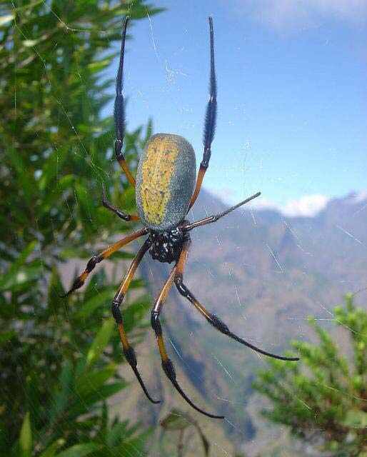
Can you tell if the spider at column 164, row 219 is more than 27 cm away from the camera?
no
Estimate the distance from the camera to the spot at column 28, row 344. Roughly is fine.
22 cm
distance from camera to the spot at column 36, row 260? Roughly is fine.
21 cm
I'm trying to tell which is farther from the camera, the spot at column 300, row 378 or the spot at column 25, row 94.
the spot at column 25, row 94
